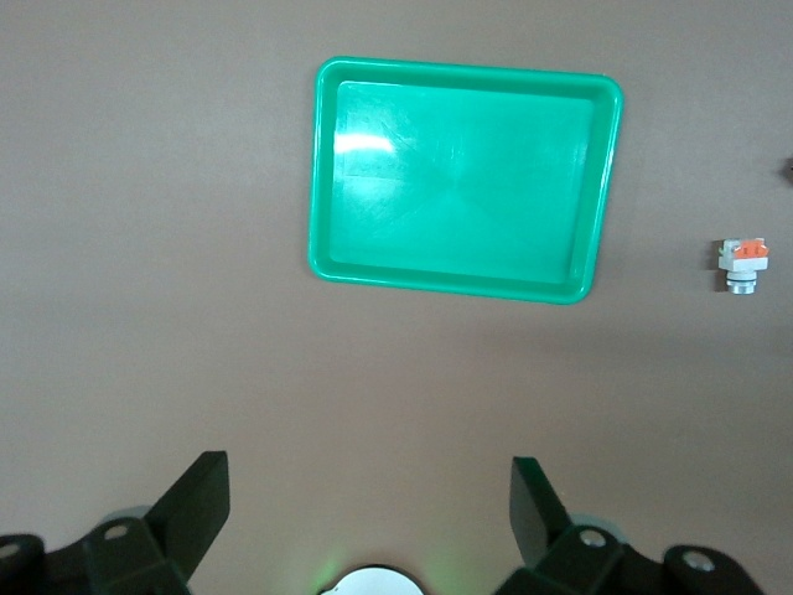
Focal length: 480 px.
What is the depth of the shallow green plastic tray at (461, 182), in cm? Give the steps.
Actual size ≈ 33.3 cm
Opposite edges: (313, 170), (606, 191)
Size in pixels = √((606 − 313)² + (191 − 170)²) = 294 px
Depth = focal length × actual size / size in pixels = 480 × 33.3 / 294 = 54.4 cm
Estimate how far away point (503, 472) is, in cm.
64.5
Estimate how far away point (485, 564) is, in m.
0.68
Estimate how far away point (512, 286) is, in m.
0.57
